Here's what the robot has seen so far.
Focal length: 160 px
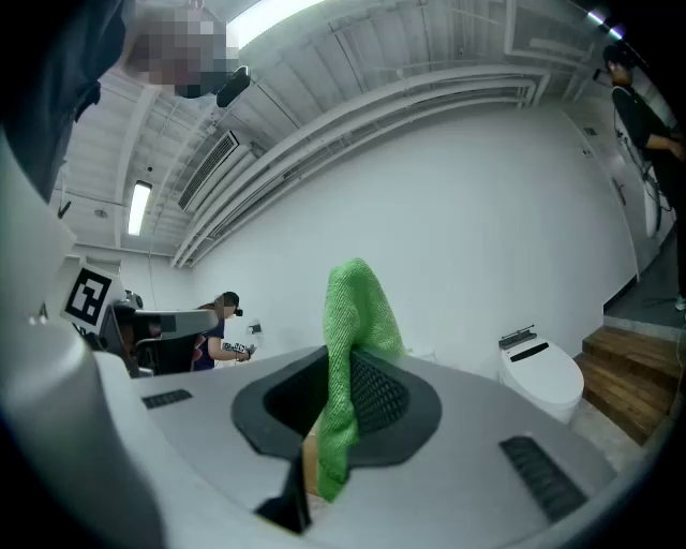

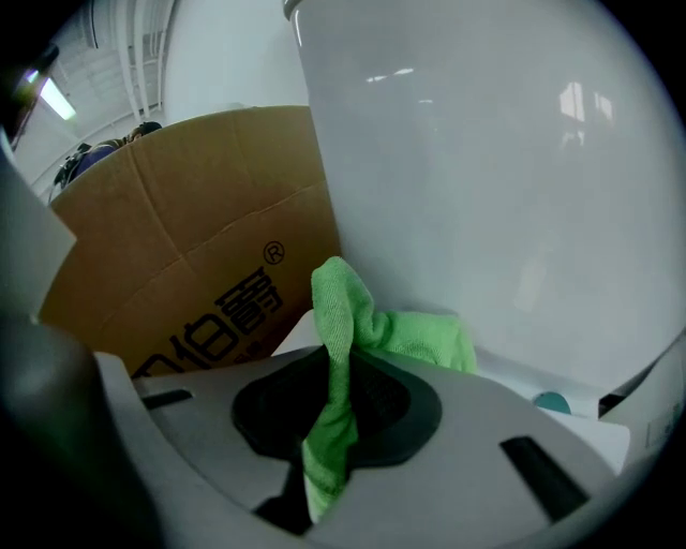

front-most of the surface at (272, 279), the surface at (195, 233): surface at (195, 233)
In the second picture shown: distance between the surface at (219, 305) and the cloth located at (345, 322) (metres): 0.2
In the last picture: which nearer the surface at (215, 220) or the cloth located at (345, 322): cloth located at (345, 322)
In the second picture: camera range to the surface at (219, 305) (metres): 0.2
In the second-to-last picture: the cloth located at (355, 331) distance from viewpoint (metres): 0.1
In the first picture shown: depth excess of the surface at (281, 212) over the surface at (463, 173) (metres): 0.8
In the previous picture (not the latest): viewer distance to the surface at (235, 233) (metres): 2.2
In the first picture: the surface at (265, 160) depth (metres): 1.3
